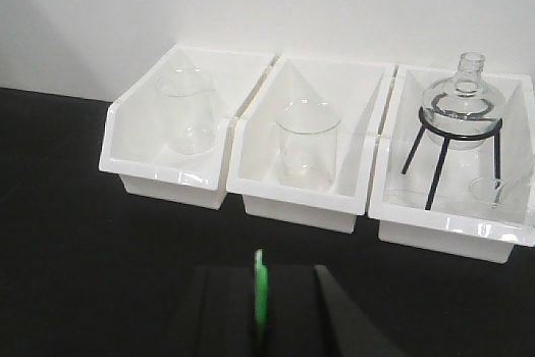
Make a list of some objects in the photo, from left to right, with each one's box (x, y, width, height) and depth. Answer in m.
- white plastic bin: [99, 46, 175, 163], 0.628 m
- clear glass beaker: [157, 68, 59, 87], 0.676 m
- white plastic bin: [227, 56, 167, 177], 0.673 m
- black tripod stand: [402, 108, 100, 102], 0.510 m
- clear glass flask: [423, 52, 82, 97], 0.486 m

